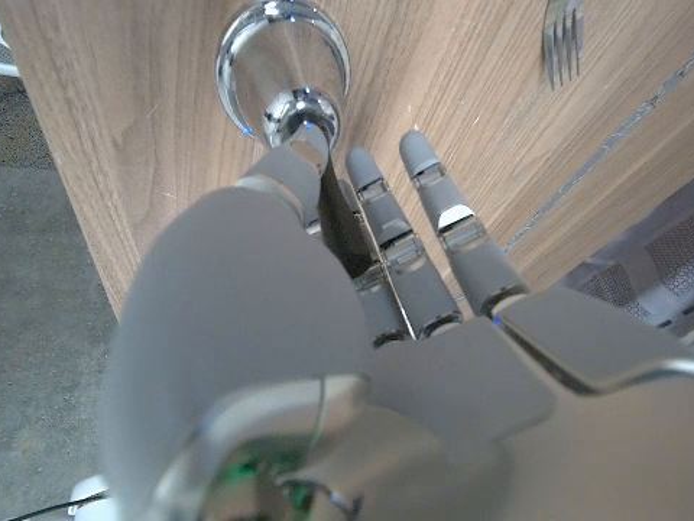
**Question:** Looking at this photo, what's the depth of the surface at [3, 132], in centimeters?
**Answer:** 98.4 centimeters.

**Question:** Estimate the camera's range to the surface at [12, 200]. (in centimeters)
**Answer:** 100.7 centimeters.

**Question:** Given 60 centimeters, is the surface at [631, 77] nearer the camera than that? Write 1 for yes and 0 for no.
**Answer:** 1

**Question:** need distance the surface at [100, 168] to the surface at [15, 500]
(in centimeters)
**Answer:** 85.6 centimeters.

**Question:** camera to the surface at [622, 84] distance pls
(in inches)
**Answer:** 11.0 inches.

